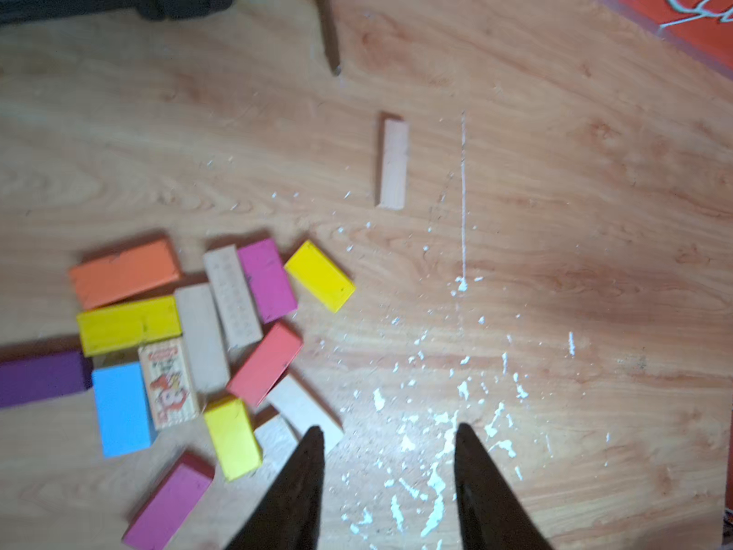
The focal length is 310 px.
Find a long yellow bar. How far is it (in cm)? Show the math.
Position in the image: (129, 324)
Opposite edges: (124, 303), (134, 347)
Apparent span = √((134 - 124)² + (347 - 303)²) = 45 px
Real span ≈ 3.1 cm
Distance = focal length × real span / apparent span = 310 × 3.1 / 45 = 21.4 cm
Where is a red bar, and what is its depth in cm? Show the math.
Position in the image: (265, 364)
Opposite edges: (251, 352), (281, 375)
Apparent span = √((281 - 251)² + (375 - 352)²) = 38 px
Real span ≈ 3.1 cm
Distance = focal length × real span / apparent span = 310 × 3.1 / 38 = 25.3 cm
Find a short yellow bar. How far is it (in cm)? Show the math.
Position in the image: (321, 277)
Opposite edges: (295, 253), (347, 300)
Apparent span = √((347 - 295)² + (300 - 253)²) = 70 px
Real span ≈ 6.0 cm
Distance = focal length × real span / apparent span = 310 × 6.0 / 70 = 26.6 cm
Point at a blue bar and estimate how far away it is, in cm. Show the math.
Position in the image: (122, 409)
Opposite edges: (111, 365), (132, 453)
Apparent span = √((132 - 111)² + (453 - 365)²) = 90 px
Real span ≈ 6.2 cm
Distance = focal length × real span / apparent span = 310 × 6.2 / 90 = 21.4 cm
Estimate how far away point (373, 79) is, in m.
0.296
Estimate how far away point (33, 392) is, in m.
0.206
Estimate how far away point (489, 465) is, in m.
0.076
